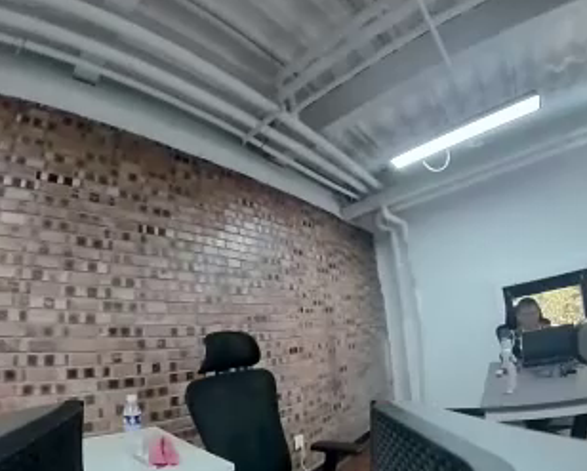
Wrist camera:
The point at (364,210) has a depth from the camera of 121.7 in.
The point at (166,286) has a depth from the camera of 52.7 in.
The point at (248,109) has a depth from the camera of 73.5 in.
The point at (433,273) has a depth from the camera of 120.2 in.
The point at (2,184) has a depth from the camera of 32.7 in.
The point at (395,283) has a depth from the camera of 138.3 in.
